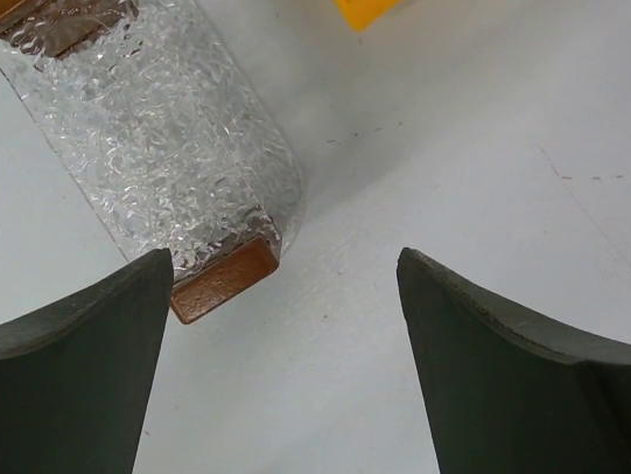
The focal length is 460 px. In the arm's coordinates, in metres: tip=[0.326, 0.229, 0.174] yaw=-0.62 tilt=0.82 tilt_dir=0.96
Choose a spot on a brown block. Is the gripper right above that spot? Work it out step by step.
Brown block: at (252, 262)
Going straight down, the gripper lands at: (288, 216)
Offset right in the image: about -0.018 m
Offset up in the image: about -0.015 m
Image right, in the arm's axes = (cos(yaw), sin(yaw)) = (cos(-0.62), sin(-0.62)) = (0.814, -0.581)
Image up, in the arm's axes = (-sin(yaw), cos(yaw)) = (0.581, 0.814)
Move = offset right * image right + offset up * image up = -0.018 * (0.814, -0.581) + (-0.015) * (0.581, 0.814) = (-0.023, -0.002) m
Goal = tip + move = (0.326, 0.229) + (-0.023, -0.002) = (0.303, 0.227) m
Distance to move = sqrt((-0.023)^2 + (-0.002)^2) = 0.023 m
Lined up (within 0.02 m)? 0.023 >= 0.02, so no
